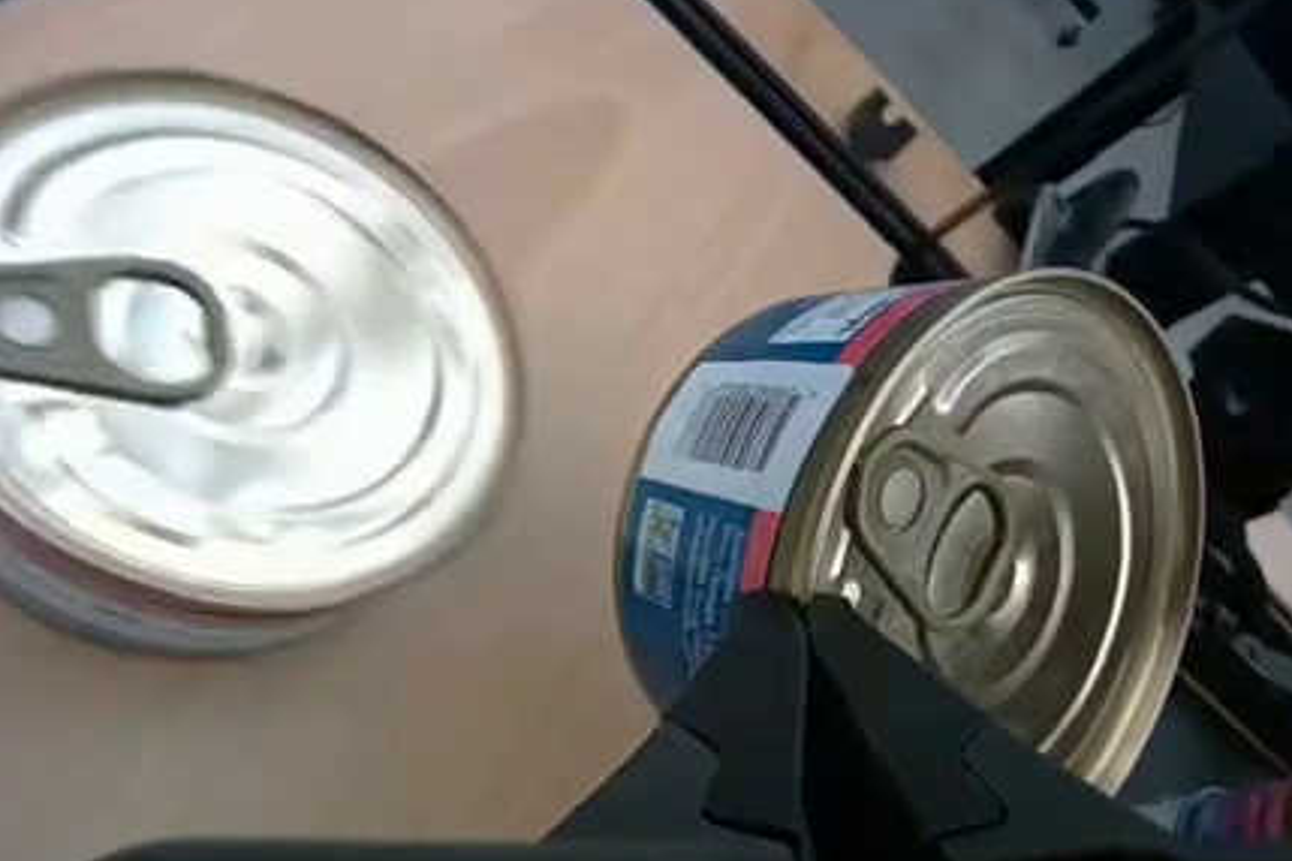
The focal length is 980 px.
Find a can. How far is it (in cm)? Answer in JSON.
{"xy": [203, 353], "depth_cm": 13.5}
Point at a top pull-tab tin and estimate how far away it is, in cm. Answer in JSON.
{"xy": [16, 308], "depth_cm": 12.1}
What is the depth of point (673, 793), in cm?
6.4
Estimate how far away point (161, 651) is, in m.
0.156
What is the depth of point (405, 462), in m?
0.148
